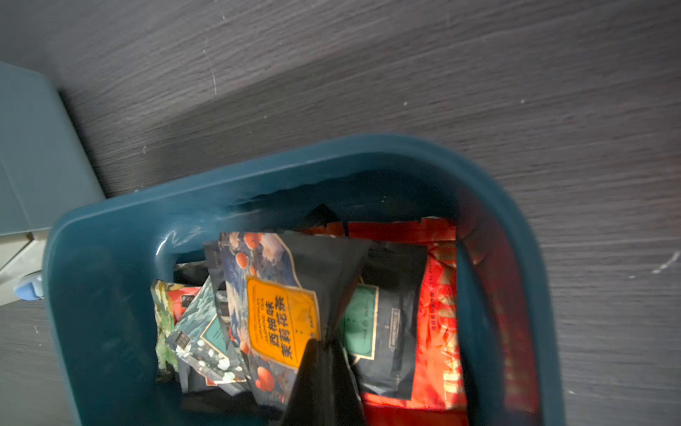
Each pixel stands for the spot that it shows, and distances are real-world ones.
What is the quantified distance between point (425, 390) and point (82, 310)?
8.23 inches

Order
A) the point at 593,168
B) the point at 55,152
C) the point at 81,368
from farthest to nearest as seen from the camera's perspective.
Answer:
the point at 55,152
the point at 81,368
the point at 593,168

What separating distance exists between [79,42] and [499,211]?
31.8cm

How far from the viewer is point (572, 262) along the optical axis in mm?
115

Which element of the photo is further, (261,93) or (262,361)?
(261,93)

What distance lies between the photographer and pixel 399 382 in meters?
0.118

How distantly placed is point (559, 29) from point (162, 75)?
9.32 inches

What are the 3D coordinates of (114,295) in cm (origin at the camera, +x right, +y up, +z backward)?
(-15.0, -5.3, -16.6)

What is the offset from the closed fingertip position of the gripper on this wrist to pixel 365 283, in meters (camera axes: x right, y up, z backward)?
(0.016, 0.020, -0.020)

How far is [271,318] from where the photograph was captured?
0.392ft

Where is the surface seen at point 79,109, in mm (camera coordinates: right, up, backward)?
(-219, 86, -208)

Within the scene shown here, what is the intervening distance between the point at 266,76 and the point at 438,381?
0.610 ft

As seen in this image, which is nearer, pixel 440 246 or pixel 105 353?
pixel 440 246

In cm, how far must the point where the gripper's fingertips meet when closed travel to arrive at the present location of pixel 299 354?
2.4

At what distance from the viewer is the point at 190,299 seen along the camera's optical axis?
164 millimetres

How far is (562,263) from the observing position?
11.6cm

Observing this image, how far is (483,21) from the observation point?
0.113 metres

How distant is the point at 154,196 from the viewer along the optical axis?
0.106m

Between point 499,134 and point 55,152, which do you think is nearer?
point 499,134

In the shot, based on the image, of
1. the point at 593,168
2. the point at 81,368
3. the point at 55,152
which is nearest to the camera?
the point at 593,168

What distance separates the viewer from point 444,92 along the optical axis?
0.401 feet

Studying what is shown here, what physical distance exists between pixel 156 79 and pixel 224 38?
6.5 cm

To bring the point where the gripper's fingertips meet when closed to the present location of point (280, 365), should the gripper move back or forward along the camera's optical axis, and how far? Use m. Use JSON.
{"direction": "forward", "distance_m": 0.024}

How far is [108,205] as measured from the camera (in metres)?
0.118

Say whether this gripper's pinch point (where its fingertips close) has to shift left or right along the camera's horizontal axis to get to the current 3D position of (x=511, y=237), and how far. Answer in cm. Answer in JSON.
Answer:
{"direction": "right", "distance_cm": 5.0}

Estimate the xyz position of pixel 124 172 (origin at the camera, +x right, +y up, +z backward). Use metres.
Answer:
(-0.173, 0.033, -0.201)

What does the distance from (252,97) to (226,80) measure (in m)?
0.023
